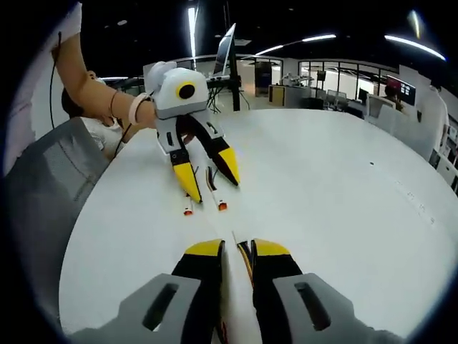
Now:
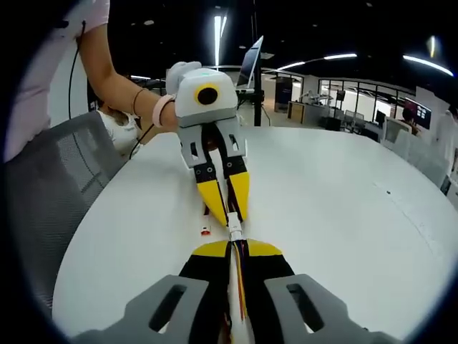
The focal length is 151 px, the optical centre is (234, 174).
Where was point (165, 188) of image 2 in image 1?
[151, 179]
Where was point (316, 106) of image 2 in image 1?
[297, 87]
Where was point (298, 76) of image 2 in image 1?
[277, 59]
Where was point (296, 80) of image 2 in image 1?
[275, 64]
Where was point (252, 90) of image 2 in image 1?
[228, 76]
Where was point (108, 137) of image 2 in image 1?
[93, 141]
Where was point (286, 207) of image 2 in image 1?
[267, 183]
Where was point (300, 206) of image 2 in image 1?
[280, 181]
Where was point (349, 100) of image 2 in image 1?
[330, 80]
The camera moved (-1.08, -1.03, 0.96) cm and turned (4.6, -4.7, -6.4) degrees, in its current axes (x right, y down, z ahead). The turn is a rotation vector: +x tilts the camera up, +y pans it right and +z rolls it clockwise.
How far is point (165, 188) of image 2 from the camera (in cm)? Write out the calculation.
In image 1: (151, 179)
Lens distortion: too large to triangulate
Depth ≈ 23.1 cm
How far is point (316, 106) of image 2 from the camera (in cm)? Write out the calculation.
In image 1: (297, 87)
Lens distortion: too large to triangulate
Depth ≈ 398.1 cm
